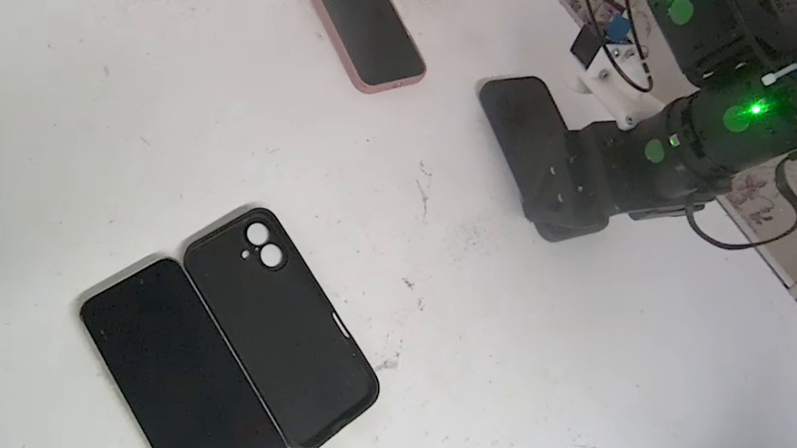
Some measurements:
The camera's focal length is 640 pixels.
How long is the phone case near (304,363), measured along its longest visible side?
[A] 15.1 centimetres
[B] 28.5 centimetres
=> [A] 15.1 centimetres
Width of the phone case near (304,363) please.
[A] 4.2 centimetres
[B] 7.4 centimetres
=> [B] 7.4 centimetres
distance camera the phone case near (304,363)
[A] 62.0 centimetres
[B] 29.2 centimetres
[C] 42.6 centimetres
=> [C] 42.6 centimetres
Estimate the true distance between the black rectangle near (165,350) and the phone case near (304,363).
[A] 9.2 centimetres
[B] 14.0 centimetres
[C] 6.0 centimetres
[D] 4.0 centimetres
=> [A] 9.2 centimetres
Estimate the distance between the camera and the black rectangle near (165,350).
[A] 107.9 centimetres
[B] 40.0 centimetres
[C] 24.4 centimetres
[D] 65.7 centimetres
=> [B] 40.0 centimetres
